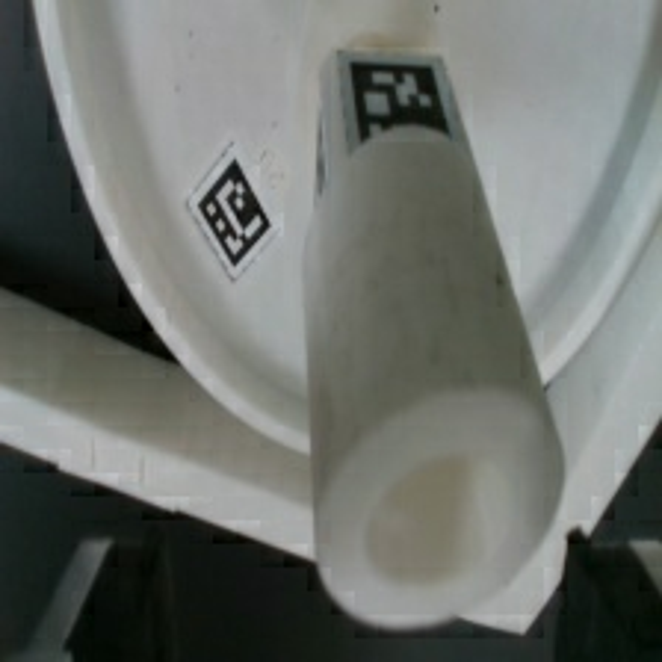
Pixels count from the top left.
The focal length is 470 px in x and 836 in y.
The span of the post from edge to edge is 0.036 metres.
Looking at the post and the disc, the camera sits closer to the post.
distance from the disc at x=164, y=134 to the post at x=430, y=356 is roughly 0.123 metres
